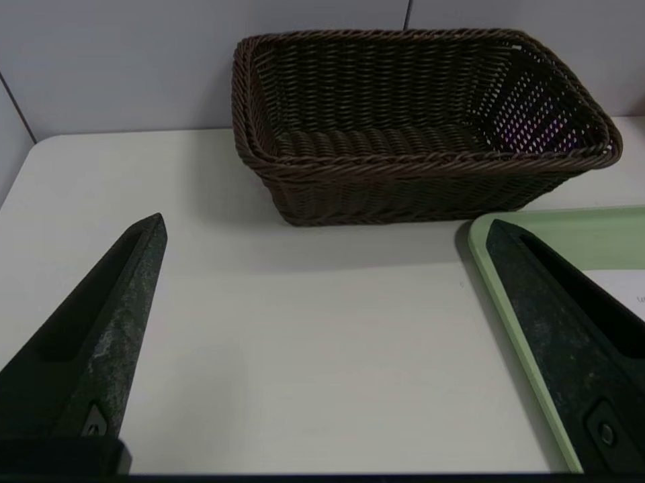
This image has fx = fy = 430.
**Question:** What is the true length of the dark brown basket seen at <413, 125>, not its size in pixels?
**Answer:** 29.2 cm

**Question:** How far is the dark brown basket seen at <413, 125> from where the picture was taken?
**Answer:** 48.1 cm

